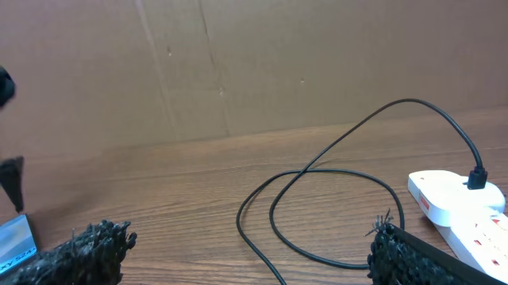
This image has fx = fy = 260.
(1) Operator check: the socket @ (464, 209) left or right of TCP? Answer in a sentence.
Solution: With the gripper as reference, the socket @ (464, 209) sits to the right.
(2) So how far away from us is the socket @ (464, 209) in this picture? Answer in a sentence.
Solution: Relative to the camera, the socket @ (464, 209) sits at a depth of 0.258 m.
